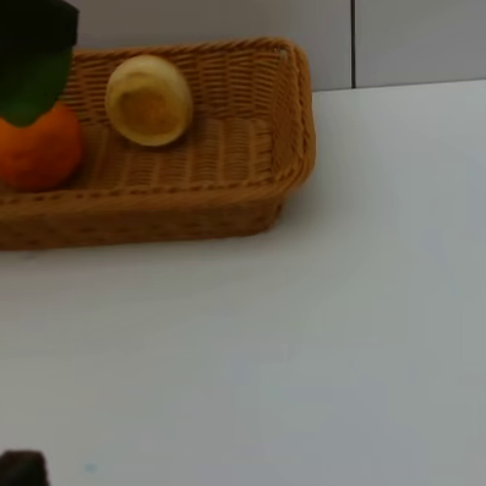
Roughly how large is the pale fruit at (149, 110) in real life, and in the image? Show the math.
True span ≈ 7.0 cm
Edges: (149, 55), (149, 145)
Span in the image = 145 − 55 = 90 px
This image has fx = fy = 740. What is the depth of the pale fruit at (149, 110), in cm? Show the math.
Depth = focal length × true span / span in the image = 740 × 7.0 / 90 = 57.6 cm
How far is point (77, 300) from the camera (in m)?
0.50
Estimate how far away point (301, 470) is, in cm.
40.9
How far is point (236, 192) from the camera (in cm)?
48.0
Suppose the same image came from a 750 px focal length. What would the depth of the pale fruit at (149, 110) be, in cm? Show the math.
Depth = focal length × true span / span in the image = 750 × 7.0 / 90 = 58.3 cm
